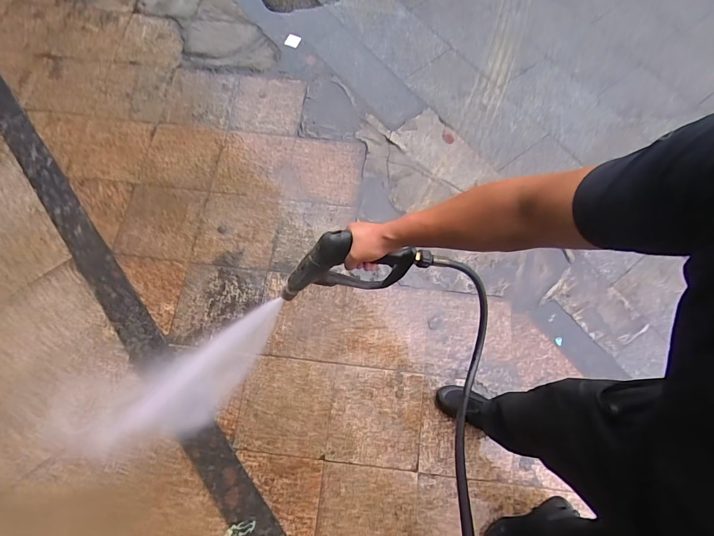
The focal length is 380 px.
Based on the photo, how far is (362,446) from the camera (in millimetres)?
1244

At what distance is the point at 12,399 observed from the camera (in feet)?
4.216

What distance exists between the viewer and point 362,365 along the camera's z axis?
1329 millimetres

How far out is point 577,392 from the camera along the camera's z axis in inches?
25.97

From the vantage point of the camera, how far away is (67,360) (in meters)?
1.322

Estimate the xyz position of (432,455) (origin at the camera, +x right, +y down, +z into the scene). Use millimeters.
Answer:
(247, 613, 1240)

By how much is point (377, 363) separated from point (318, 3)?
2.016 meters

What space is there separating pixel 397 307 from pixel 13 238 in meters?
1.525

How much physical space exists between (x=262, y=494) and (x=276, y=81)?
1.723m

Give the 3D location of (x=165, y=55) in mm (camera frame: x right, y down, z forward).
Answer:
(-909, -1009, 1800)

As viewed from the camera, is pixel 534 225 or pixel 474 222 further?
pixel 474 222

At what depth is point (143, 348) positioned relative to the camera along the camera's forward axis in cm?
133.2

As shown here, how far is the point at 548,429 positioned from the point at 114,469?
1.282m

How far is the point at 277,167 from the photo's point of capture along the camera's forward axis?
1.631m

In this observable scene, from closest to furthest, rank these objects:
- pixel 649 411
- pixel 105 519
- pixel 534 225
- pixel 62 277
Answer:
pixel 534 225 < pixel 649 411 < pixel 105 519 < pixel 62 277

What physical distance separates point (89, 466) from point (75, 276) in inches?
26.70

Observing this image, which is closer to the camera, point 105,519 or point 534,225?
point 534,225

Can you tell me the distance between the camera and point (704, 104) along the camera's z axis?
1.955 meters

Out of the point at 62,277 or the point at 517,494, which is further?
the point at 62,277

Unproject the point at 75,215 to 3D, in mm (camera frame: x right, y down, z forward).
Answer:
(-1134, -212, 1526)

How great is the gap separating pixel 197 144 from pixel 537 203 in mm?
1565

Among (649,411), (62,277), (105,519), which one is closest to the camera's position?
(649,411)

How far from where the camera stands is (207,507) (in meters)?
1.177
